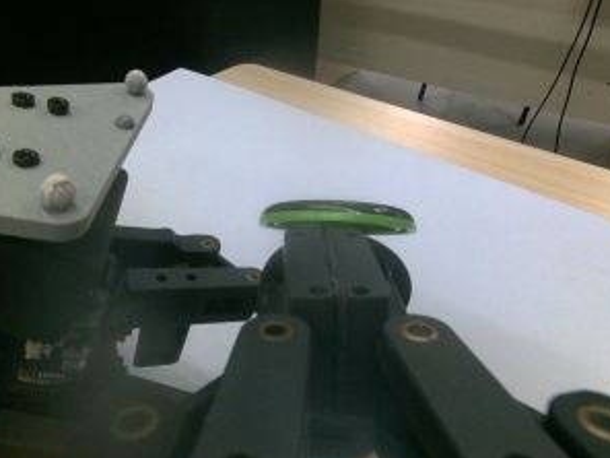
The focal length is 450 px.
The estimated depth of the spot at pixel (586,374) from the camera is 21.8cm.
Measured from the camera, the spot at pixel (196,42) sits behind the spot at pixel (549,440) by 89.2cm.
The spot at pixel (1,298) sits 7.3cm from the camera.
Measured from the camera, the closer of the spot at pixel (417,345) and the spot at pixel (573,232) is the spot at pixel (417,345).
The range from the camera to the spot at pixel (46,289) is 7.4cm.
